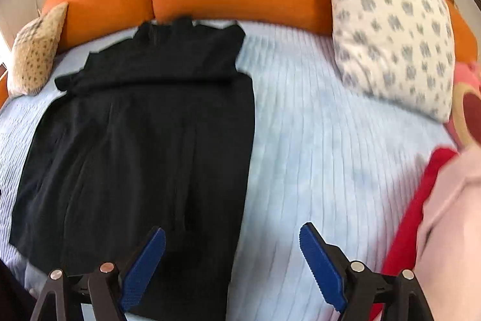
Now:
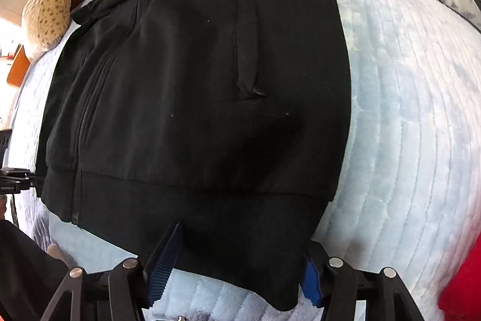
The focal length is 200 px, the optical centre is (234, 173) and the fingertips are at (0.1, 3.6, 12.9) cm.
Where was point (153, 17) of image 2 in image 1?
[122, 130]
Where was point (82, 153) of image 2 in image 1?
[67, 236]
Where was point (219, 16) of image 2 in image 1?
[169, 148]
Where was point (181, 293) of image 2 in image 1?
out of view
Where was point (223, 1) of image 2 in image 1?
[173, 131]
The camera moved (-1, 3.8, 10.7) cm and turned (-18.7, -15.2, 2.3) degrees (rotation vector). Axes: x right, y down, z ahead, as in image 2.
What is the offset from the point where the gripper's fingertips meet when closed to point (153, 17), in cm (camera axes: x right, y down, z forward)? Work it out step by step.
In image 1: (122, 130)
Lens distortion: too large to triangulate
Depth: about 17.6 cm
Right of the camera: about -10.0 cm
Down from the camera: about -19.4 cm
Offset = (right, down, depth) - fingertips = (-10.0, -19.4, 17.6) - (0.1, 3.6, 12.9) = (-10.1, -23.0, 4.7) cm
Between the fingers? no
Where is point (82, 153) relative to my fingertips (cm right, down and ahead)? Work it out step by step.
In image 1: (67, 236)
Lens distortion: too large to triangulate
Depth: about 16.7 cm
Right of the camera: about -16.2 cm
Down from the camera: about -2.1 cm
Offset = (right, down, depth) - fingertips = (-16.2, -2.1, 16.7) - (0.1, 3.6, 12.9) = (-16.3, -5.7, 3.8) cm
Between the fingers? no
